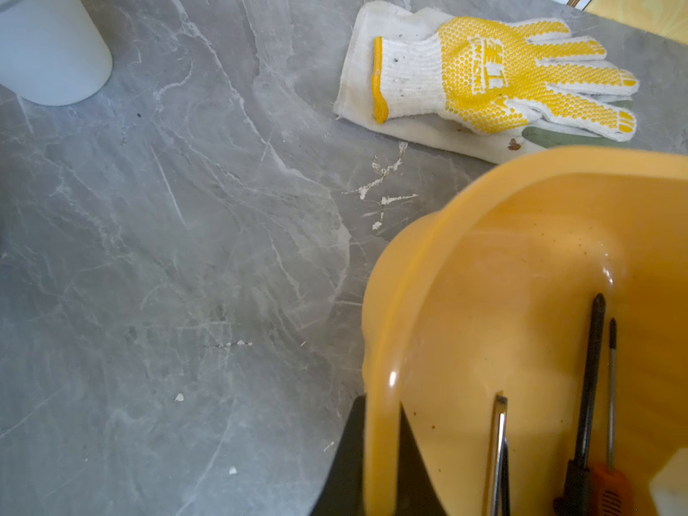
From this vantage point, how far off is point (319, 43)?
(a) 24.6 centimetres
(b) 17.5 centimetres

a

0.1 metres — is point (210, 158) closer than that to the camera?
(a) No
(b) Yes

a

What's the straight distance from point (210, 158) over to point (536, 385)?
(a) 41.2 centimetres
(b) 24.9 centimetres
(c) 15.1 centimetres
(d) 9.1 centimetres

b

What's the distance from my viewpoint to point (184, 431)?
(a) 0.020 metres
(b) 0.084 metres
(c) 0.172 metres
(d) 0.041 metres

c

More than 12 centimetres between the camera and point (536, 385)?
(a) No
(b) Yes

b

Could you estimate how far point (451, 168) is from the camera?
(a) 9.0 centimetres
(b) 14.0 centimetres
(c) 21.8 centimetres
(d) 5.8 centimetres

c

